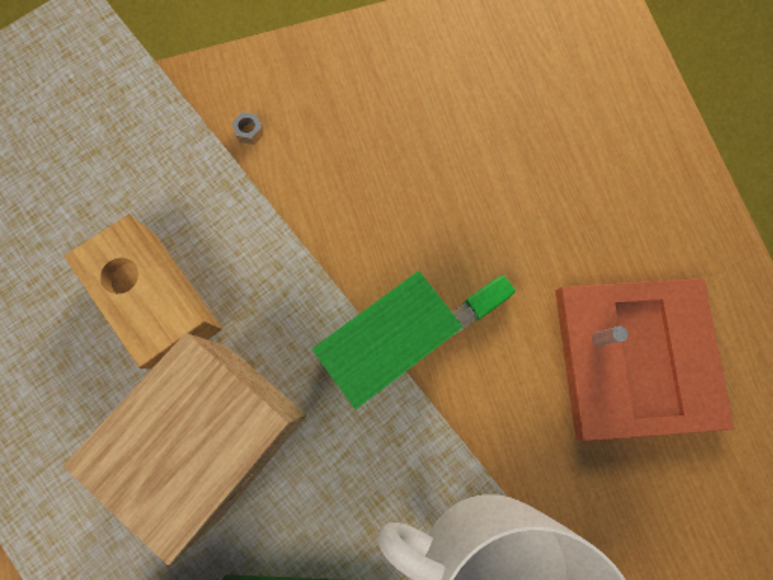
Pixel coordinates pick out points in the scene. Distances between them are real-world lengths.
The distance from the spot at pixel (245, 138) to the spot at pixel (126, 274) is 10.6 centimetres.
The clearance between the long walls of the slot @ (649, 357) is 2.9 centimetres.
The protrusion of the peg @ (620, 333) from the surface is 2.5 centimetres.
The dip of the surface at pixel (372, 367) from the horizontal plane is 0°.
